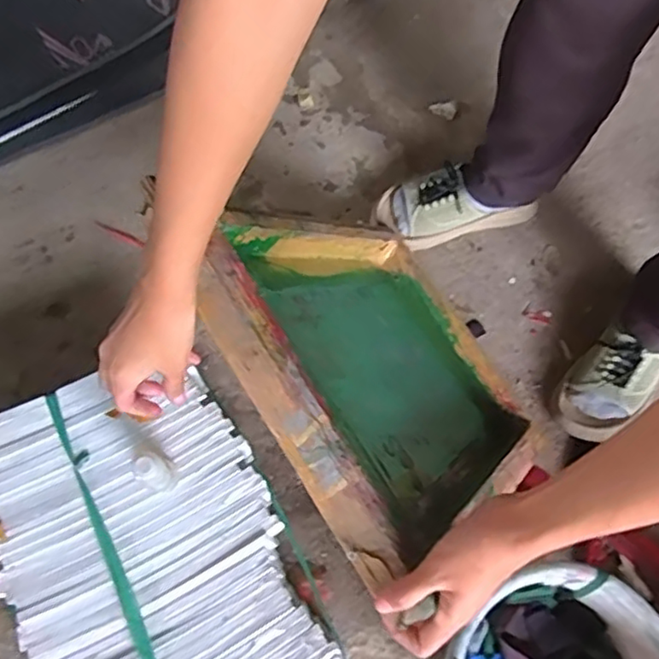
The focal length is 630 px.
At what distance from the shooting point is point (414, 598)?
402mm

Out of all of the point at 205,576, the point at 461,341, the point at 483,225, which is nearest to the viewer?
the point at 205,576

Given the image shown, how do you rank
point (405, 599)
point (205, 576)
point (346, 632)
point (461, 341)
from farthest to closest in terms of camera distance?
point (461, 341)
point (346, 632)
point (205, 576)
point (405, 599)

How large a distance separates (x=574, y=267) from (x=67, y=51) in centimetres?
81.8

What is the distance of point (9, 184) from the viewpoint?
92.4cm

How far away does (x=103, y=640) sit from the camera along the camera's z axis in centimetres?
62.1

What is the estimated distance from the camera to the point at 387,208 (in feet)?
2.96

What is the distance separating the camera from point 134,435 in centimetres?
68.5

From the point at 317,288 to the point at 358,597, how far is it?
384 mm

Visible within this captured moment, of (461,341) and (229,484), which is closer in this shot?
(229,484)

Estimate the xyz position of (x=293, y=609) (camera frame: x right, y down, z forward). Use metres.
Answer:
(-0.037, 0.282, 0.633)

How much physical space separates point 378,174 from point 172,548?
1.979ft

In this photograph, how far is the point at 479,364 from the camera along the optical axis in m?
0.81

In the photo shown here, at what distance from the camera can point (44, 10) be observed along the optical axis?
3.164 ft

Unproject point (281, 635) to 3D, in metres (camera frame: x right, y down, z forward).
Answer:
(-0.048, 0.304, 0.623)

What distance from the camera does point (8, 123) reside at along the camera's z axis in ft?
2.96

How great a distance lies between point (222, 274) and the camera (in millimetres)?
469

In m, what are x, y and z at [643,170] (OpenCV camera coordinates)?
(0.479, -0.243, 0.958)

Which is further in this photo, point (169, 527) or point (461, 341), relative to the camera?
point (461, 341)

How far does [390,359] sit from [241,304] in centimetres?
27.1

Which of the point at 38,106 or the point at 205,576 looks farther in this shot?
the point at 38,106

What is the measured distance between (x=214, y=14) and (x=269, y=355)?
23.3cm

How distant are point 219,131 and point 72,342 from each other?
23.43 inches
